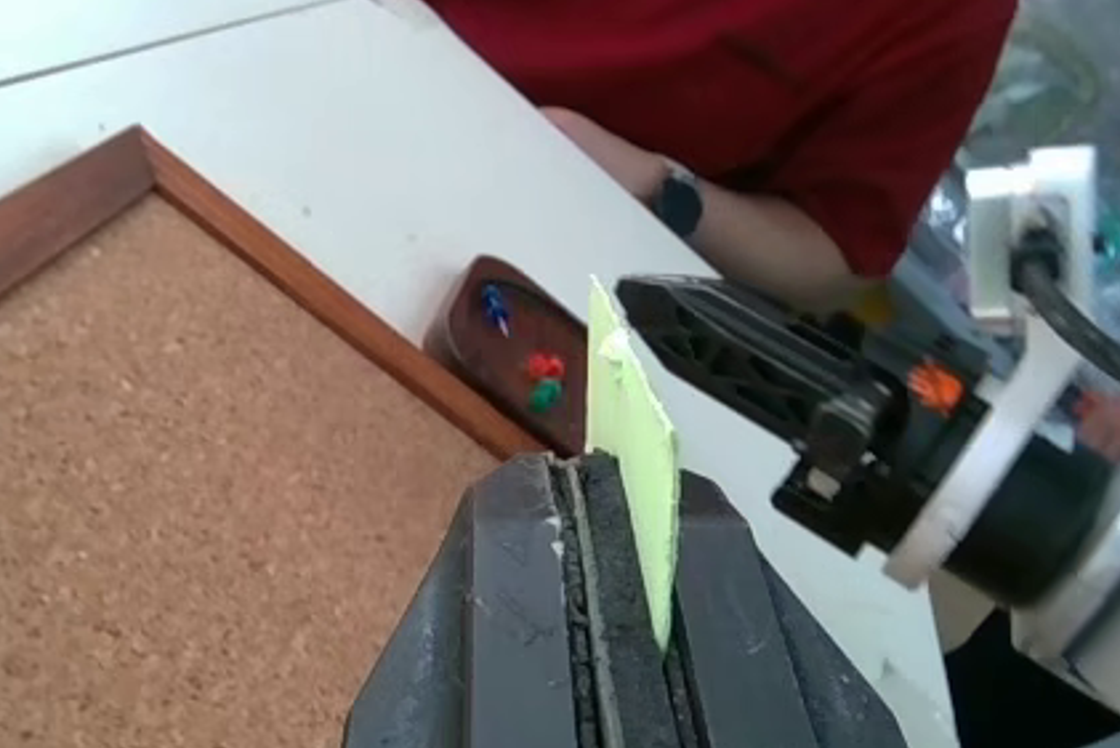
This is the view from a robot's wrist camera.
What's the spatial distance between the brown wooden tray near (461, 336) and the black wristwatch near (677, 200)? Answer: Straight line: 45.9 cm.
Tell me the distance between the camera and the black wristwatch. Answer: Depth: 75.8 cm.
